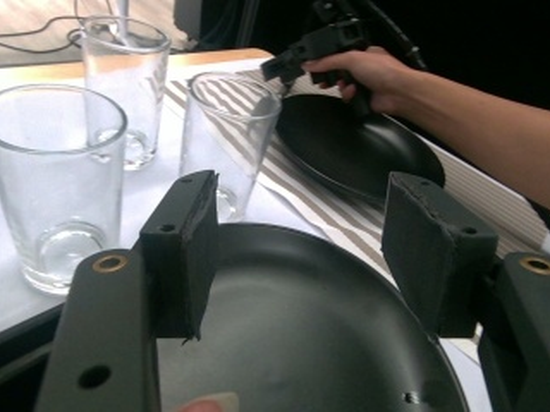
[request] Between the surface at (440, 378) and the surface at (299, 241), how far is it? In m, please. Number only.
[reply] 0.122
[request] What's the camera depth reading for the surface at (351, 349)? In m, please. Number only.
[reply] 0.237
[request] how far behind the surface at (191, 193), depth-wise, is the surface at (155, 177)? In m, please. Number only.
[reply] 0.237
